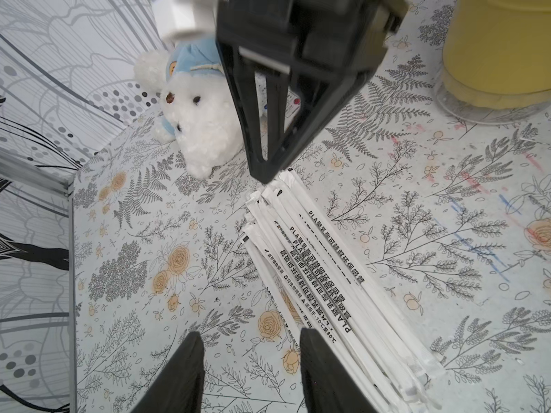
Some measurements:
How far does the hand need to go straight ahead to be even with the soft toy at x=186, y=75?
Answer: The soft toy is 0.287 m ahead.
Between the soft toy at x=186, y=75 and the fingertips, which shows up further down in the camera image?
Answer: The fingertips are further down in the camera image.
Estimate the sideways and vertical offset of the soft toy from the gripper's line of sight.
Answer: I'd say 0.083 m to the left and 0.096 m up.
